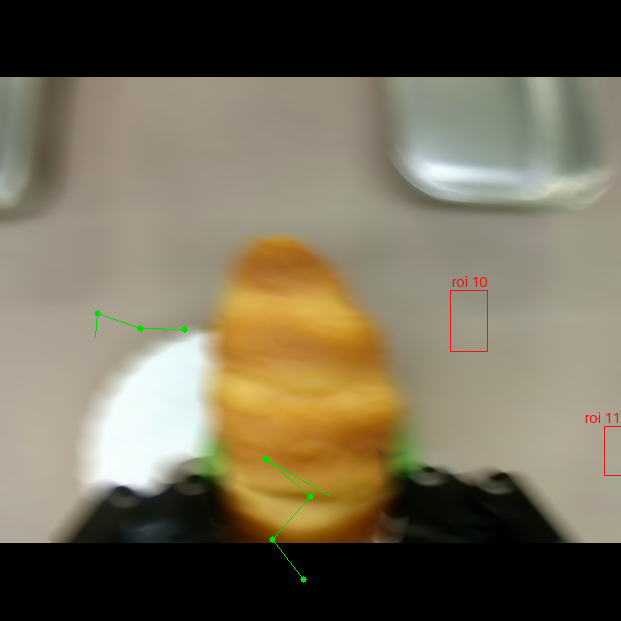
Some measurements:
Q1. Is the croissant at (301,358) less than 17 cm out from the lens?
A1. Yes.

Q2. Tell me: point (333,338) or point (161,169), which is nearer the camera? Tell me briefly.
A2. Going with point (333,338).

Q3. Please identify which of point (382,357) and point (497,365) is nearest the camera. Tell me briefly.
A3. Point (382,357), by the look of it.

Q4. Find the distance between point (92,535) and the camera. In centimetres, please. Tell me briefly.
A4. The depth is 8.6 cm.

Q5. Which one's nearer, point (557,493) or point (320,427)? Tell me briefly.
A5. The nearer one is point (320,427).

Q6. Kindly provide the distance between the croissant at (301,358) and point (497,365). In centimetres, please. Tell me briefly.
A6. Around 21.5 cm.

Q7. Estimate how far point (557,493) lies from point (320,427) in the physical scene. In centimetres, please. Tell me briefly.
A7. ~29.0 cm

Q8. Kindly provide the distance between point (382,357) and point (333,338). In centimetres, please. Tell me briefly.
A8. Straight line: 1.8 cm.

